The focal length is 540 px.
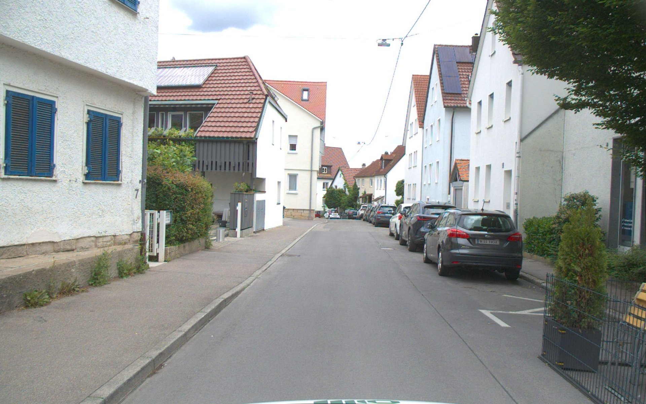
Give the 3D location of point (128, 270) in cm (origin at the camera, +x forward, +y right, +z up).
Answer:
(930, -342, -117)

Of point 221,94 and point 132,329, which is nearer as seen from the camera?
point 132,329

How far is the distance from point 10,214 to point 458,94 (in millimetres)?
31586

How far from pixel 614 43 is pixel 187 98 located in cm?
2203

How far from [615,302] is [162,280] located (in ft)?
22.7

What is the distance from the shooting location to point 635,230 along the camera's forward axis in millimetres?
12236

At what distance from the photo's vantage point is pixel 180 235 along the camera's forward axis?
42.1ft

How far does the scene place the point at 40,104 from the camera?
24.8ft

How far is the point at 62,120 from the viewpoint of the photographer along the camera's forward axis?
7.99 metres

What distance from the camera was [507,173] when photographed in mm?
17553

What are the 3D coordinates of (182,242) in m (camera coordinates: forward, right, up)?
(13.17, -3.53, -1.02)

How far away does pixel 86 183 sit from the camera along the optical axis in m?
8.59

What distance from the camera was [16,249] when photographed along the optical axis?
715 centimetres

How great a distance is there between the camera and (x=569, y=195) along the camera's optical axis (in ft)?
44.8

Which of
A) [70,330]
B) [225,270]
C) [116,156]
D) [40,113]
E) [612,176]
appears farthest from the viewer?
[612,176]

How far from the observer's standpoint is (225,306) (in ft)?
25.2

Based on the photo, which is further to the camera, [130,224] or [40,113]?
[130,224]

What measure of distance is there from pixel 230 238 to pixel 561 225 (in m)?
11.4

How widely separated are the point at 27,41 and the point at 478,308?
7.15 meters

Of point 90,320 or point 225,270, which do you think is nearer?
point 90,320

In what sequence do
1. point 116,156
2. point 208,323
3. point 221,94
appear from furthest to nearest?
point 221,94, point 116,156, point 208,323

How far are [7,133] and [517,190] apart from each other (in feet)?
44.4

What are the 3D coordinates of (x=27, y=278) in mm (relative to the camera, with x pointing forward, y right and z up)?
(6378, -3535, -896)
